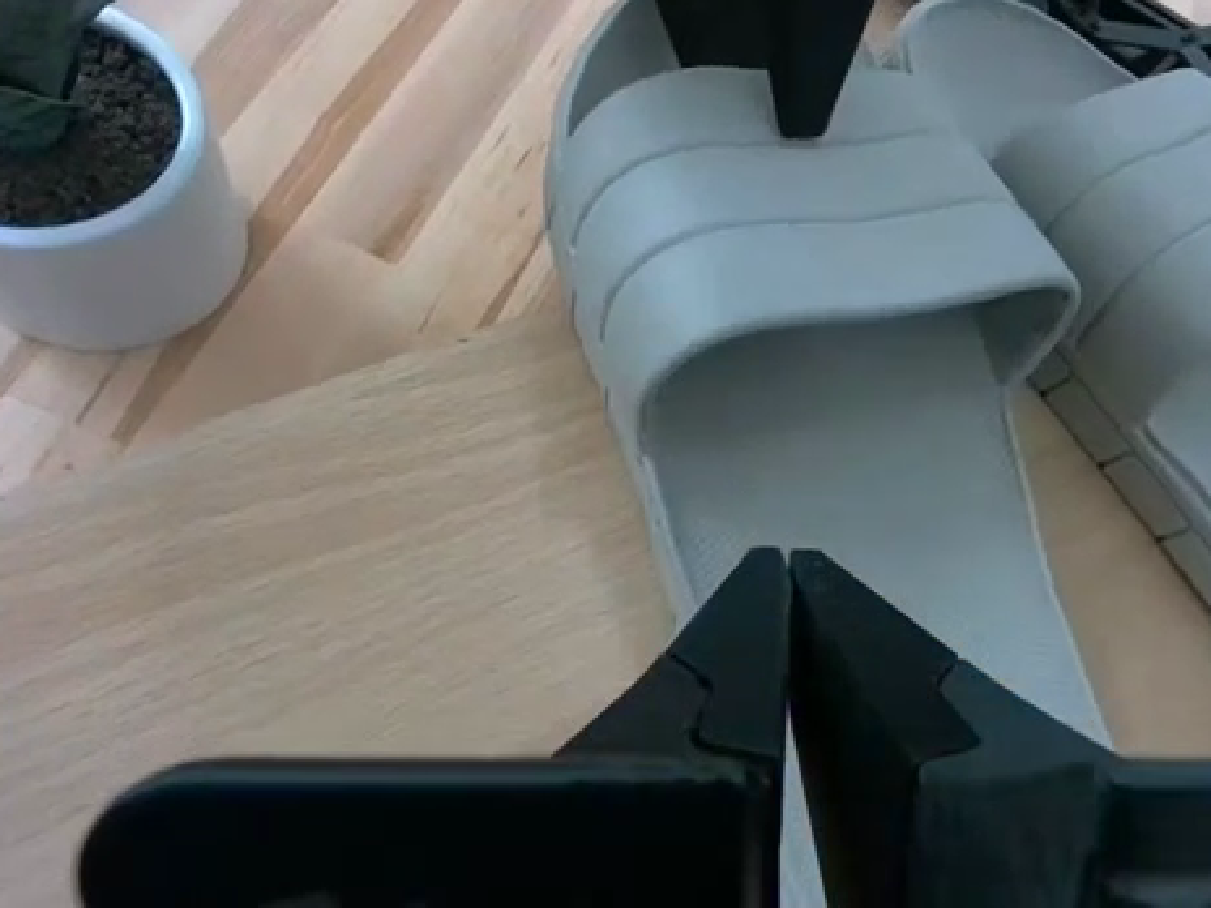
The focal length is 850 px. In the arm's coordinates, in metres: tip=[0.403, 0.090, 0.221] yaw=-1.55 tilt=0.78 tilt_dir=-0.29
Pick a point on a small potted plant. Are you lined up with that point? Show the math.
Small potted plant: pixel (58, 194)
Where the gripper would land, going straight down: (659, 673)
Offset right in the image ≈ -0.176 m
Offset up in the image ≈ 0.145 m
Image right, in the arm's axes = (cos(yaw), sin(yaw)) = (cos(-1.55), sin(-1.55)) = (0.021, -1.000)
Image up, in the arm's axes = (-sin(yaw), cos(yaw)) = (1.000, 0.021)
Move = offset right × image right + offset up × image up = -0.176 × (0.021, -1.000) + 0.145 × (1.000, 0.021) = (0.141, 0.179) m
Goal = tip + move = (0.403, 0.090) + (0.141, 0.179) = (0.544, 0.269) m
Length of the move = √(0.141² + 0.179²) = 0.228 m
Lined up (within 0.02 m)? 0.228 ≥ 0.02, so no
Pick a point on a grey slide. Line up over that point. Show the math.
Grey slide: pixel (826, 290)
Where the gripper would land, going straight down: (659, 673)
Offset right in the image ≈ 0.015 m
Offset up in the image ≈ 0.061 m
Image right, in the arm's axes = (cos(yaw), sin(yaw)) = (cos(-1.55), sin(-1.55)) = (0.021, -1.000)
Image up, in the arm's axes = (-sin(yaw), cos(yaw)) = (1.000, 0.021)
Move = offset right × image right + offset up × image up = 0.015 × (0.021, -1.000) + 0.061 × (1.000, 0.021) = (0.061, -0.014) m
Goal = tip + move = (0.403, 0.090) + (0.061, -0.014) = (0.464, 0.076) m
Length of the move = √(0.061² + (-0.014)²) = 0.063 m
Already lined up (within 0.02 m)? 0.063 ≥ 0.02, so no
